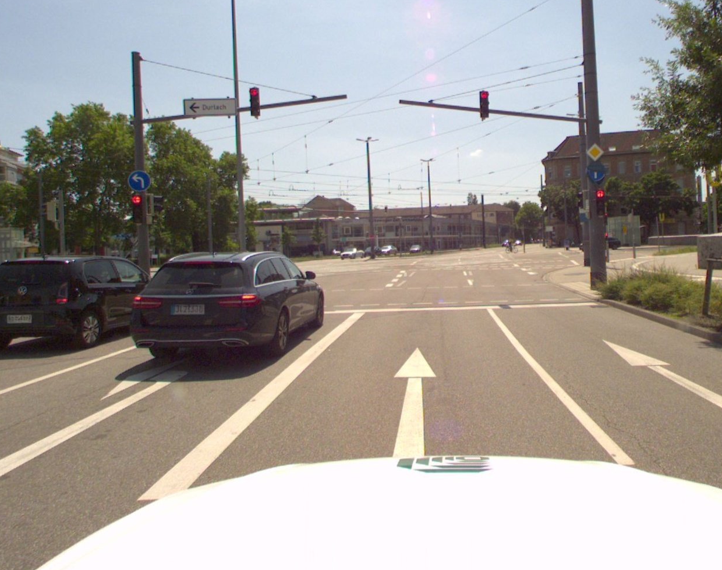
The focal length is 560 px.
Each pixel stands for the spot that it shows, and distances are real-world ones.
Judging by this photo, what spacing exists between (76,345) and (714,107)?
35.4 feet

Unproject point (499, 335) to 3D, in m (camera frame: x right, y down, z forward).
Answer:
(2.41, 0.84, 9.48)

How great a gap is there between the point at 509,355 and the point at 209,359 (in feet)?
13.6

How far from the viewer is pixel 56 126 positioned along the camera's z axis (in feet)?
226

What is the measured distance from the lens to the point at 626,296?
12.8 m

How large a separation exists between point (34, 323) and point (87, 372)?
2247 millimetres

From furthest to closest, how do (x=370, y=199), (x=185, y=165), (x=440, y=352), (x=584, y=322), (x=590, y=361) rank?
(x=185, y=165) > (x=370, y=199) > (x=584, y=322) > (x=440, y=352) > (x=590, y=361)

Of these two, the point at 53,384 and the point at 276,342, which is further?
the point at 276,342

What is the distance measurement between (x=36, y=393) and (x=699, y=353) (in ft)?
26.4

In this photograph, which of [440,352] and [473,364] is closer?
[473,364]

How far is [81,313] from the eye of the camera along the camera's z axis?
379 inches

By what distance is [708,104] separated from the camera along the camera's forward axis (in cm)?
844

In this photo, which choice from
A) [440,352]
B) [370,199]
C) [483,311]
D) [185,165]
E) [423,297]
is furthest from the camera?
[185,165]

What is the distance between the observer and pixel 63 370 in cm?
799

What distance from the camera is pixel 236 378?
7.14 m

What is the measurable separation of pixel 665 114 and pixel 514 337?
482 cm

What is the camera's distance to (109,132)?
66804mm

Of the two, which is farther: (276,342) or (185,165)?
(185,165)

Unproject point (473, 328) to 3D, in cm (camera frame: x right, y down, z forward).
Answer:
(217, 79, 1050)

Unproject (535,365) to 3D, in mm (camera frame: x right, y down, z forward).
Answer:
(2241, 1005, 6989)

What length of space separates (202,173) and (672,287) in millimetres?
74986

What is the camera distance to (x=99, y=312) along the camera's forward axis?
10.1 m

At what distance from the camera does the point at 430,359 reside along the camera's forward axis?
25.4 feet
